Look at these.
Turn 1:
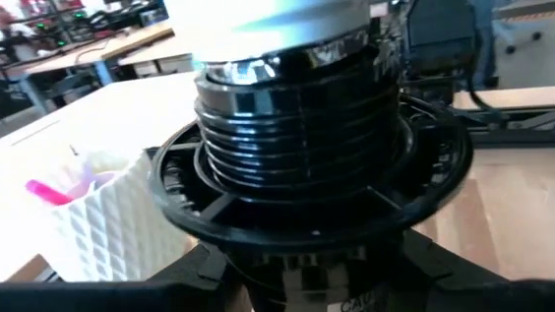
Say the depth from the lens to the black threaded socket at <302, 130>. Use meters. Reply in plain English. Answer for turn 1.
Seen from the camera, the black threaded socket at <302, 130> lies at a depth of 0.057 m.
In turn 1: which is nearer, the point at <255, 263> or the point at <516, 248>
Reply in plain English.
Depth-wise, of the point at <255, 263> and the point at <516, 248>, the nearer is the point at <255, 263>.
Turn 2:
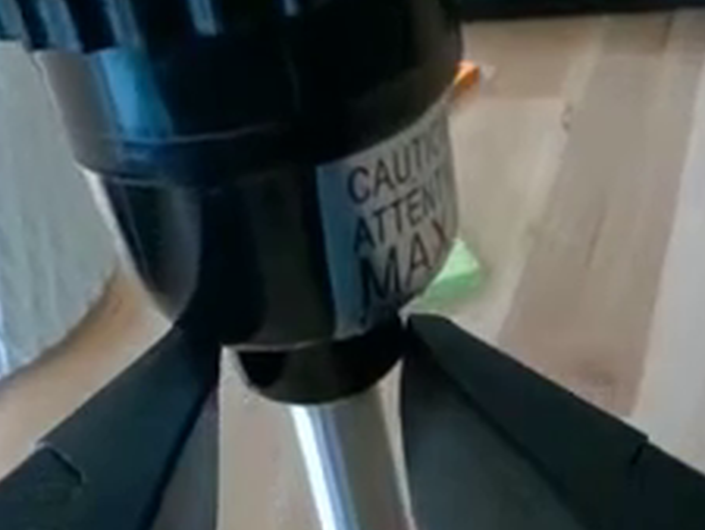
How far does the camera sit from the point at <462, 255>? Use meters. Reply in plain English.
The depth of the point at <462, 255> is 0.362 m.
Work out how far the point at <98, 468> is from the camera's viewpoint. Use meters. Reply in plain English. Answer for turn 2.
Measured from the camera, the point at <98, 468> is 0.069 m away.
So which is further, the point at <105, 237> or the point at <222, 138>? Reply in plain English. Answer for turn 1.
Between the point at <222, 138> and the point at <105, 237>, the one that lies farther from the camera is the point at <105, 237>.
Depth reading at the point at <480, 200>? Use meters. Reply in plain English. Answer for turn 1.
Relative to the camera, the point at <480, 200> sits at a depth of 0.329 m.
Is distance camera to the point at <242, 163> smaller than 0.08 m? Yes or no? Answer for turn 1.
yes
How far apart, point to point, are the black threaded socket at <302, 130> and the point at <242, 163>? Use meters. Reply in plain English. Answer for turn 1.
A string stretched from the black threaded socket at <302, 130> to the point at <242, 163> would measure 0.014 m.
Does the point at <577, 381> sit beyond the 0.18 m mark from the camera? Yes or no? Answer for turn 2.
yes
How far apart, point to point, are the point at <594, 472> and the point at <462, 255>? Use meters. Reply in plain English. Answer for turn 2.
Measured point to point, the point at <594, 472> and the point at <462, 255> are 0.290 m apart.
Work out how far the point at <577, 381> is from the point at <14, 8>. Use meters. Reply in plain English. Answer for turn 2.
Taking depth into account, the point at <577, 381> and the point at <14, 8> are 0.254 m apart.
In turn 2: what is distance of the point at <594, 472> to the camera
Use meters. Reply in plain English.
The distance from the camera to the point at <594, 472> comes out to 0.074 m.
